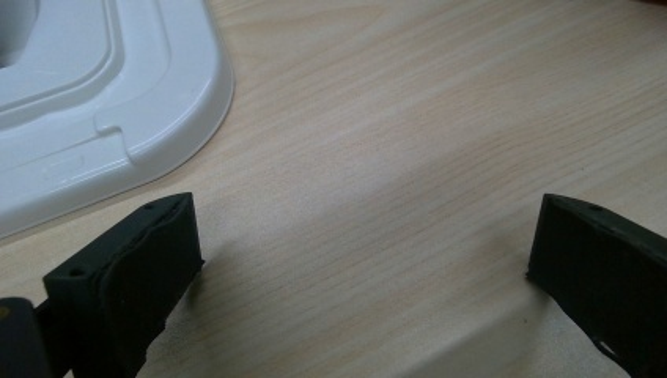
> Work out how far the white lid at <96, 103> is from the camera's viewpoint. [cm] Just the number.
12.0
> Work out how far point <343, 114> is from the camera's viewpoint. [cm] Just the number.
12.4
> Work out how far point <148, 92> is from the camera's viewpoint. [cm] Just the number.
11.2
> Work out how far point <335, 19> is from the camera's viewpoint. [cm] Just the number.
14.5
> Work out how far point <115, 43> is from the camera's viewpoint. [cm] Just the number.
12.7
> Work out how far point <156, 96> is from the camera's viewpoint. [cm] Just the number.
11.1
